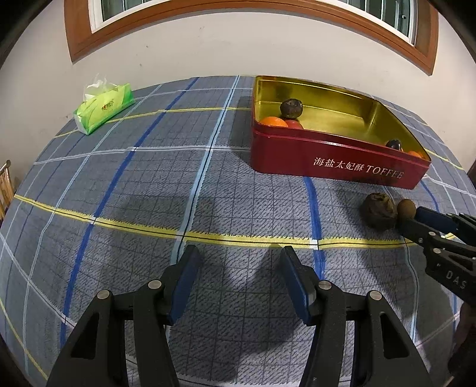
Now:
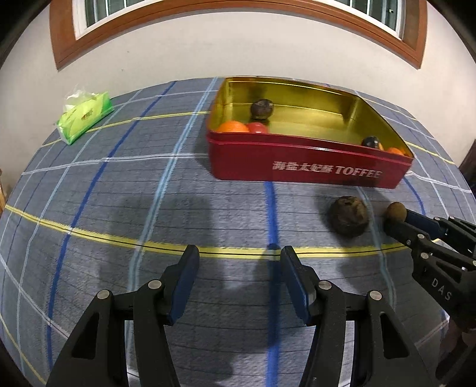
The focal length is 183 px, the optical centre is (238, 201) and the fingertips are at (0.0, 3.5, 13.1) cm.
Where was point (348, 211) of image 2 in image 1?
[380, 206]
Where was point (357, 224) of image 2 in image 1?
[388, 217]
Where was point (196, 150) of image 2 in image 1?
[231, 144]
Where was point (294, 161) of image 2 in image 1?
[331, 158]
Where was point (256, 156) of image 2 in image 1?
[299, 151]
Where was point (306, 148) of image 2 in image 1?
[342, 146]
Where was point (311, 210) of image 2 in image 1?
[346, 204]
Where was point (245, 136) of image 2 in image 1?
[289, 131]
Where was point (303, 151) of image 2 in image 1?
[339, 149]
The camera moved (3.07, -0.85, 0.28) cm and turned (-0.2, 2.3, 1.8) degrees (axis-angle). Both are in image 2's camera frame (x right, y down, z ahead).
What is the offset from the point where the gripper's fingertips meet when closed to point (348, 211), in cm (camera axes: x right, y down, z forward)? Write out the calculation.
Same point in image 1: (380, 206)
Lens distortion: too large to triangulate
Depth by eye ≈ 12.4 cm
Right of the camera ≈ 8.5 cm
Down from the camera ≈ 0.8 cm
From the fingertips = (right, down, depth) - fingertips = (8.5, 0.8, 12.4) - (0.0, 3.5, 13.1) = (8.5, -2.7, -0.7) cm
If I closed now, would that point be between the fingertips? no
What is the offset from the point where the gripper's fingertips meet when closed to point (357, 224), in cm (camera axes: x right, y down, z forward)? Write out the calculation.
Same point in image 1: (388, 217)
Lens distortion: too large to triangulate
Depth by eye ≈ 11.9 cm
Right of the camera ≈ 9.1 cm
Down from the camera ≈ 1.8 cm
From the fingertips = (right, down, depth) - fingertips = (9.1, 1.8, 11.9) - (0.0, 3.5, 13.1) = (9.1, -1.7, -1.2) cm
If I closed now, would that point be between the fingertips? no
